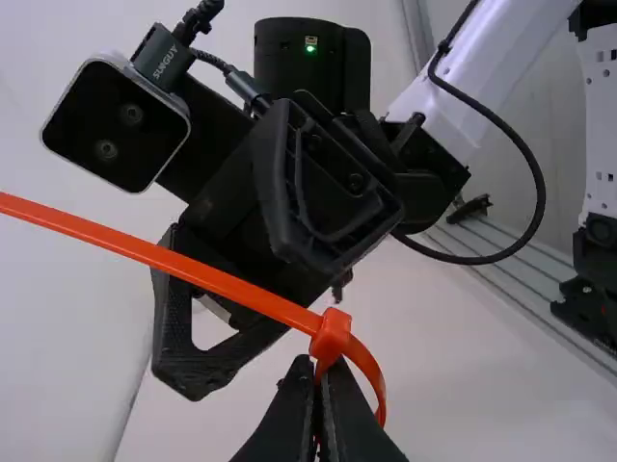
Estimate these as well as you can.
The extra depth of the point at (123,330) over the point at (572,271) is 19.5 cm.
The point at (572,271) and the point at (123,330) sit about 82.3 cm from each other.
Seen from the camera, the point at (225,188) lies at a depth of 15.6 cm.
